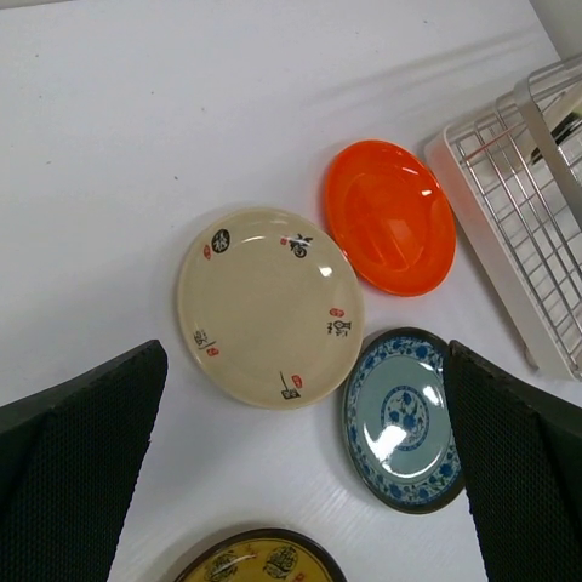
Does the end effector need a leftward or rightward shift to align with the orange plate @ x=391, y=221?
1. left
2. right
2.
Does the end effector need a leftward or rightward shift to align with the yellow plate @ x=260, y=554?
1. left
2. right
1.
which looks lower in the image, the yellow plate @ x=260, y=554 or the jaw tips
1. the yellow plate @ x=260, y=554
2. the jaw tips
1.
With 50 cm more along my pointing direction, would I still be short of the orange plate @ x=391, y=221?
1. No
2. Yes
1.
